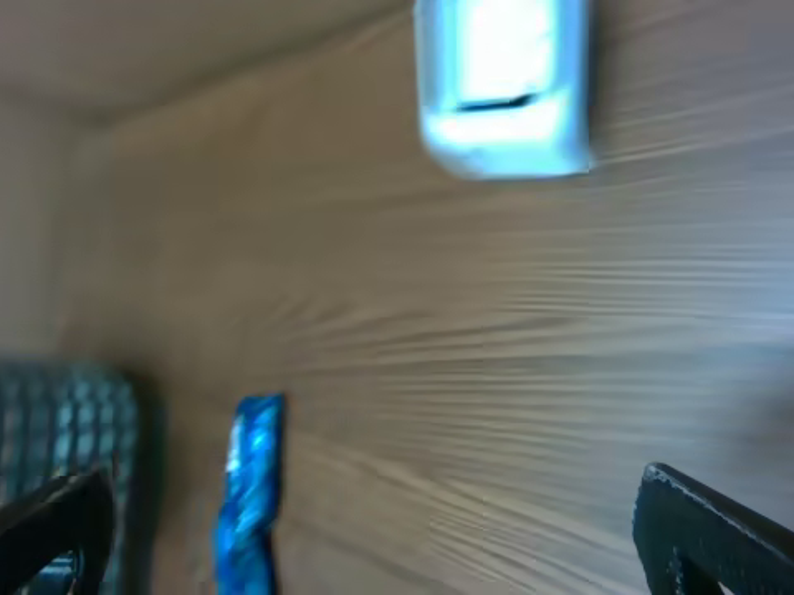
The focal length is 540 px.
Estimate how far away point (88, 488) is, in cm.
8.7
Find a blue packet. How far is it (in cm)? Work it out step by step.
Position in the image: (253, 453)
Opposite edges: (226, 493), (279, 496)
Apparent size = sqrt((279 - 226)^2 + (496 - 493)^2) = 53 px
True size ≈ 4.8 cm
Depth = focal length * true size / apparent size = 540 * 4.8 / 53 = 48.9 cm
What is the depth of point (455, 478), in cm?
37.8
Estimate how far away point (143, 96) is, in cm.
74.3
